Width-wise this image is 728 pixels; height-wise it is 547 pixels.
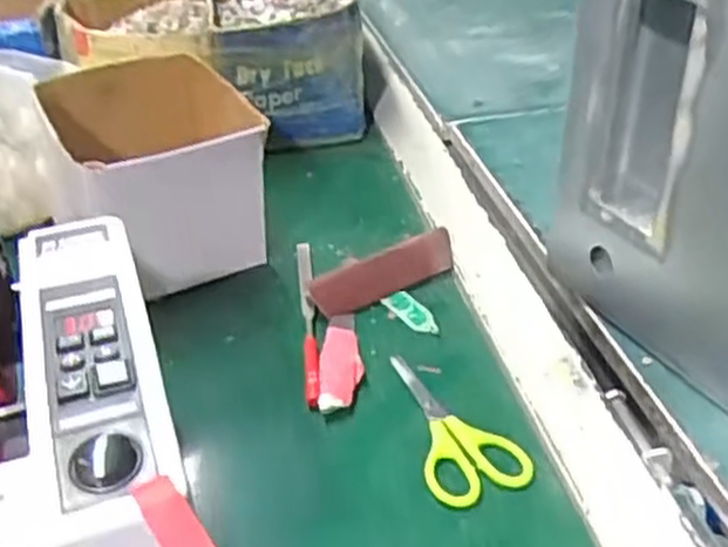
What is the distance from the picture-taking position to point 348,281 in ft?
2.12

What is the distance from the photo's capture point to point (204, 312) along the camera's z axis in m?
0.65

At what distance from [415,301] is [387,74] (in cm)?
40.6

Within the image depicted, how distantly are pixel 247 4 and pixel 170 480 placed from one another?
63.4cm

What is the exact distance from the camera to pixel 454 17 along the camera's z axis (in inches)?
45.26

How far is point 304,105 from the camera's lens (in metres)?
0.83

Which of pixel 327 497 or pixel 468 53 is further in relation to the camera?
pixel 468 53

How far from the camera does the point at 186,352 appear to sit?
2.034ft

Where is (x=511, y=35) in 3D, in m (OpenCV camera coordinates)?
(0.172, -0.277, 1.075)

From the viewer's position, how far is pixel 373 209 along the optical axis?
32.38 inches

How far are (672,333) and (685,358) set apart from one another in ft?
0.06

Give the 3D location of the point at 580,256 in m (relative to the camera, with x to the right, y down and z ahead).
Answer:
(0.154, -0.012, 0.655)

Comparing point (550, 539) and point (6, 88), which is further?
point (6, 88)

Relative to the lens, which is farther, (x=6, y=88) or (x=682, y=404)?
(x=6, y=88)

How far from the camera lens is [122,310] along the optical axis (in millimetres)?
414

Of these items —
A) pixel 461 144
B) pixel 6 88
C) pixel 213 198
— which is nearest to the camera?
pixel 6 88

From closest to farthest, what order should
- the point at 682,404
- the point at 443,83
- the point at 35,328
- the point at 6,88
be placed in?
the point at 35,328, the point at 682,404, the point at 6,88, the point at 443,83

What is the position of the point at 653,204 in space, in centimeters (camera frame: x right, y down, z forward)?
(18.8, -4.5, 59.7)

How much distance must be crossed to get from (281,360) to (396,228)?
7.14 inches

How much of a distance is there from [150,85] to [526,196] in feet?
1.03

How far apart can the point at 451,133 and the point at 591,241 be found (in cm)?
29.5

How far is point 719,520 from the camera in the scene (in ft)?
1.73

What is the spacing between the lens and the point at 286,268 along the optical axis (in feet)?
2.21
